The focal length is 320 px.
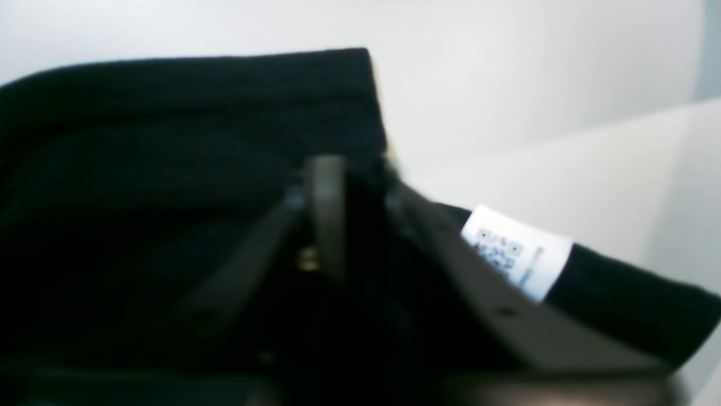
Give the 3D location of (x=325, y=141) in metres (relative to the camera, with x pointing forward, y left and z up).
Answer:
(0.116, 0.013, 0.023)

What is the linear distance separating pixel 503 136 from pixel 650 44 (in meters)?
0.07

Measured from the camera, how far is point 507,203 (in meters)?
0.13

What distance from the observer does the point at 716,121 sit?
0.438ft

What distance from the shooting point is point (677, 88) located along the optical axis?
0.428 ft

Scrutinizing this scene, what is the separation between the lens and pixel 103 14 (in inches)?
4.33

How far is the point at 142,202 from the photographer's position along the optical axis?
0.11m

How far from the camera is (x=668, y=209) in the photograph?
137 millimetres

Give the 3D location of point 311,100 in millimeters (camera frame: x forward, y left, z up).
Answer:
(114, 18, 37)

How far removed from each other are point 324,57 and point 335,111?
0.070 ft

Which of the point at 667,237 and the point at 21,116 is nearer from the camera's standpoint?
the point at 21,116

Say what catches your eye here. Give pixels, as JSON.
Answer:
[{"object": "white printed care label", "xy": [516, 252]}]

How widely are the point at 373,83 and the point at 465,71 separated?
36 mm

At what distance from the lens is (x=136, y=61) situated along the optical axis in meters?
0.11

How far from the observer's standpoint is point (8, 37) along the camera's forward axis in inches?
4.26

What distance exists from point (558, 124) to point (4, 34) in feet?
0.69
